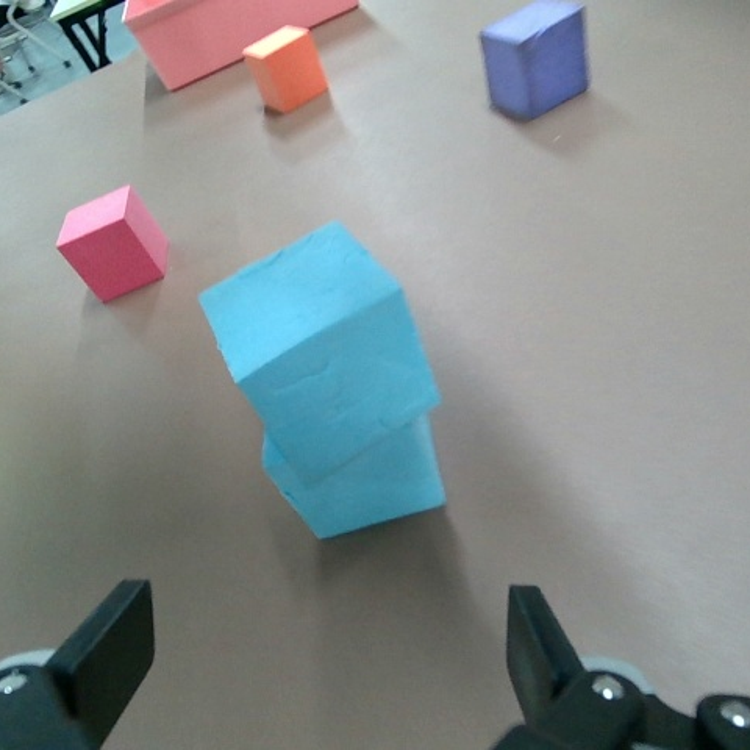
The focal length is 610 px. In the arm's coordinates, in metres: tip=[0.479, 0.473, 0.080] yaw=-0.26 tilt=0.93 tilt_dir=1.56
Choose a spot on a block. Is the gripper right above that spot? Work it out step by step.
Block: at (113, 242)
Going straight down, the gripper lands at: (421, 695)
Gap right in the image ≈ -0.214 m
Gap up in the image ≈ 0.338 m
Image right, in the arm's axes = (cos(yaw), sin(yaw)) = (cos(-0.26), sin(-0.26)) = (0.966, -0.257)
Image up, in the arm's axes = (-sin(yaw), cos(yaw)) = (0.257, 0.966)
Move = gap right × image right + gap up × image up = -0.214 × (0.966, -0.257) + 0.338 × (0.257, 0.966) = (-0.120, 0.382) m
Target = tip + move = (0.479, 0.473) + (-0.120, 0.382) = (0.359, 0.855) m
Length of the move = √((-0.120)² + 0.382²) = 0.400 m
Lined up (within 0.02 m)? 0.400 ≥ 0.02, so no
